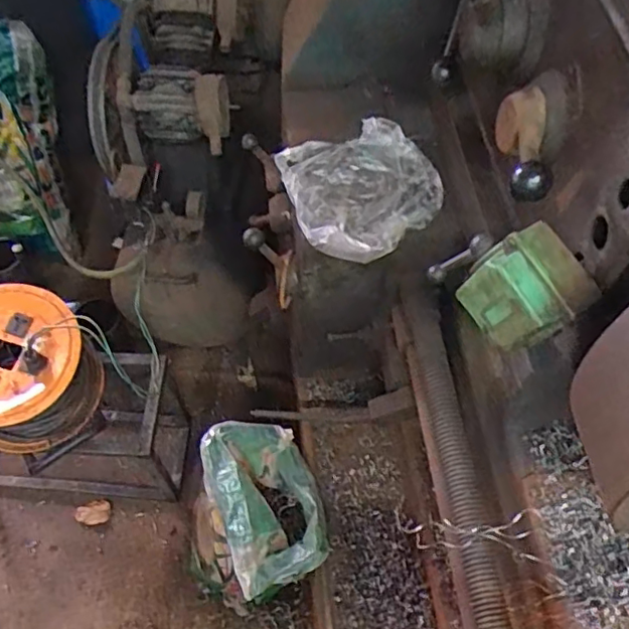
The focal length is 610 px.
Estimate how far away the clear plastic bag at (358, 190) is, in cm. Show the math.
Endpoints: (295, 218), (433, 165)
True size ≈ 20.8 cm
Apparent size = √((433 − 295)² + (218 − 165)²) = 148 px
Distance from the camera = focal length × true size / apparent size = 610 × 20.8 / 148 = 85.7 cm
